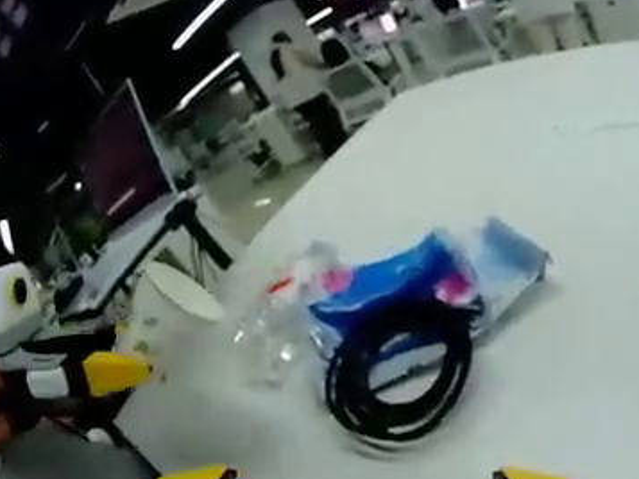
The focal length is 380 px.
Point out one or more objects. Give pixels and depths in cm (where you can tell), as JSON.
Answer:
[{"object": "cable coil", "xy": [398, 374]}, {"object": "bottle", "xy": [274, 331]}, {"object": "blue packet", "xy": [435, 277], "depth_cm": 30.0}]

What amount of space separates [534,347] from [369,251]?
24.9 centimetres

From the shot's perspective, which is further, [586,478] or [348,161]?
[348,161]

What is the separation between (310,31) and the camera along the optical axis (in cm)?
414.6

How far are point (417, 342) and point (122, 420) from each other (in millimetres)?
439

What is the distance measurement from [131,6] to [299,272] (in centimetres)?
362.7

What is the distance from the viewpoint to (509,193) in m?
0.391

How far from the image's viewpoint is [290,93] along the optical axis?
3224 mm

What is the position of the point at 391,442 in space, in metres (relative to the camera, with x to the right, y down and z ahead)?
(0.047, 0.135, 0.224)

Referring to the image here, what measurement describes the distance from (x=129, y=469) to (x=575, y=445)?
1.423 feet

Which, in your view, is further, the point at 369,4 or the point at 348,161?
the point at 369,4

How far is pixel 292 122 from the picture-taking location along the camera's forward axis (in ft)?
12.847

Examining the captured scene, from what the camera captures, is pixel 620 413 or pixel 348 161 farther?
pixel 348 161

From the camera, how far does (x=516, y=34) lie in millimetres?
2379

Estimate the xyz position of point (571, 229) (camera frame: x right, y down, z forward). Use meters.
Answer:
(0.227, -0.016, 0.290)

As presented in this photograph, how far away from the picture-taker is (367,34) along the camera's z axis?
332.7 centimetres

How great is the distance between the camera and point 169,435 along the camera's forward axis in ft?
1.188

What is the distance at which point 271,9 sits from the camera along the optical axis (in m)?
4.123
